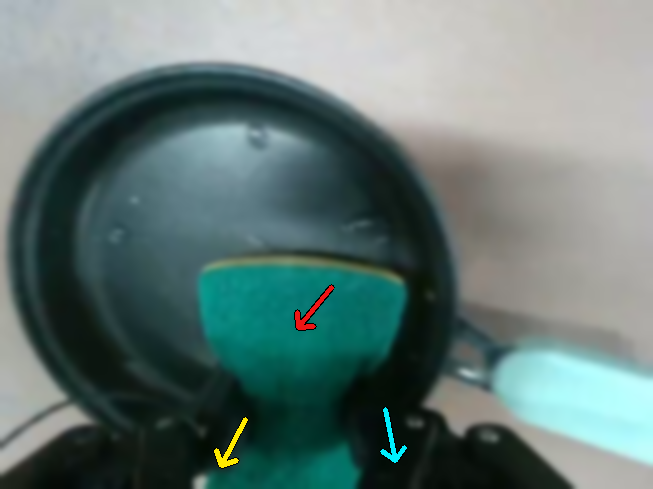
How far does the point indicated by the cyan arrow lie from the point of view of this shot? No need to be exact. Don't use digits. eighty-six millimetres
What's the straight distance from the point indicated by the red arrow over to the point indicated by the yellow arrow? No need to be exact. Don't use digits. forty-two millimetres
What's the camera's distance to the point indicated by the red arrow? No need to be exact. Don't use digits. one hundred twenty-two millimetres
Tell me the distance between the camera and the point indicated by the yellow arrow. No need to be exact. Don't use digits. one hundred four millimetres
